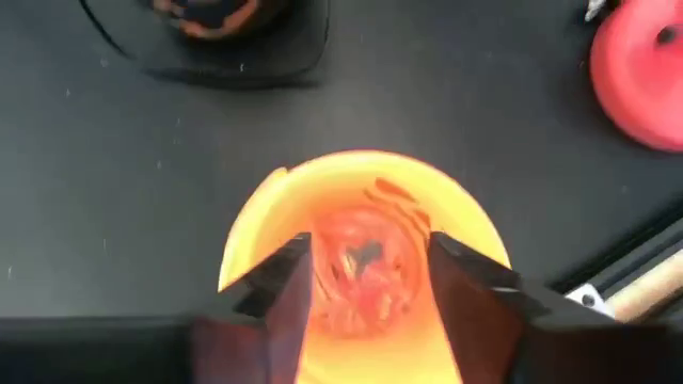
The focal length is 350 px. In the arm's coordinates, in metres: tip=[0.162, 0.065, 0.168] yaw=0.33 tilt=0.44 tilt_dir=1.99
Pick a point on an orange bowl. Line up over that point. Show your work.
Orange bowl: pixel (363, 261)
Where the gripper would land: (362, 229)
Offset right in the image ≈ 0.001 m
Offset up in the image ≈ -0.027 m
Image right, in the arm's axes = (cos(yaw), sin(yaw)) = (cos(0.33), sin(0.33)) = (0.946, 0.324)
Image up, in the arm's axes = (-sin(yaw), cos(yaw)) = (-0.324, 0.946)
Move = offset right × image right + offset up × image up = 0.001 × (0.946, 0.324) + (-0.027) × (-0.324, 0.946) = (0.010, -0.025) m
Goal = tip + move = (0.162, 0.065) + (0.010, -0.025) = (0.172, 0.040) m
Length of the move = √(0.010² + (-0.025)²) = 0.027 m
Lined up before moving (within 0.02 m)? 0.027 ≥ 0.02, so no
